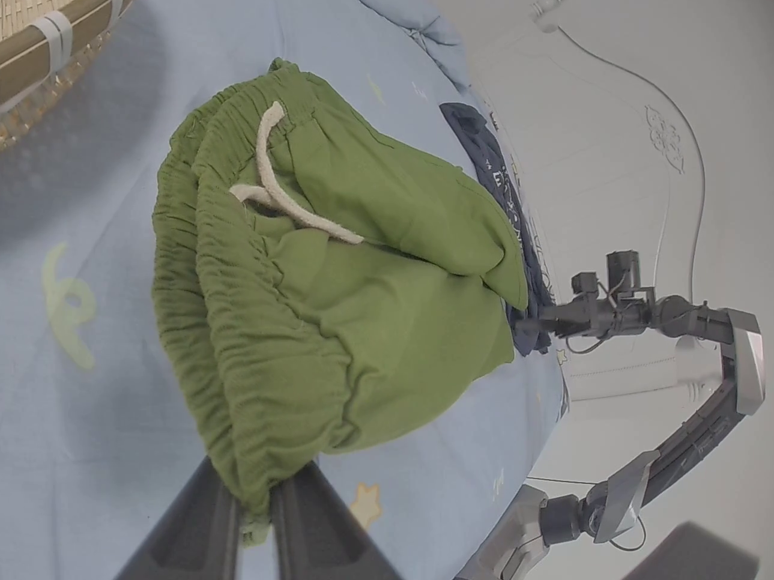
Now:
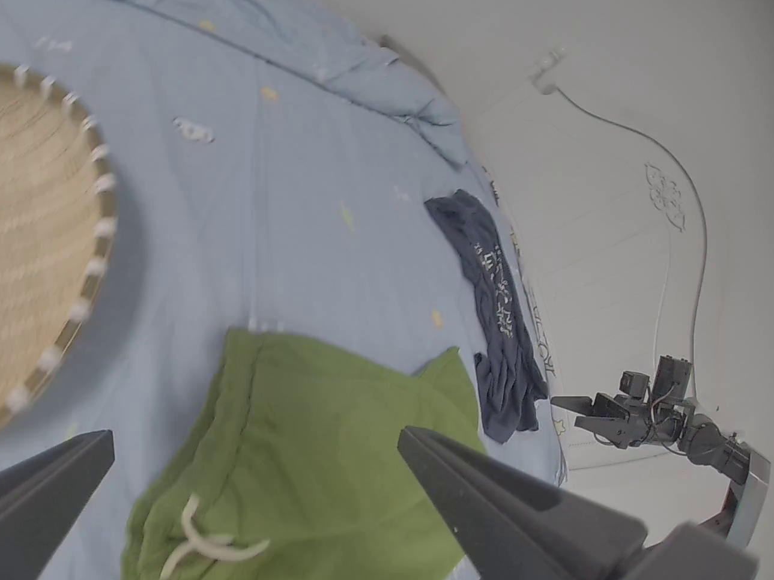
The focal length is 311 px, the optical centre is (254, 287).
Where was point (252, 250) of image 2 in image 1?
hidden
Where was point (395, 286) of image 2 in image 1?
hidden
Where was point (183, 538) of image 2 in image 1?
moved
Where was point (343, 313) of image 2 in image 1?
hidden
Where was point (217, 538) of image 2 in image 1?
moved
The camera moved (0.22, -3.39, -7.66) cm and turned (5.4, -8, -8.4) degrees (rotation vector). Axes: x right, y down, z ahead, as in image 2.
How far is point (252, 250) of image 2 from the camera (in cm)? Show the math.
In image 1: hidden, so can't triangulate
Depth ≈ 25.4 cm
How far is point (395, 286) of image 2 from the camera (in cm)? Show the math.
In image 1: hidden, so can't triangulate
Depth ≈ 32.6 cm
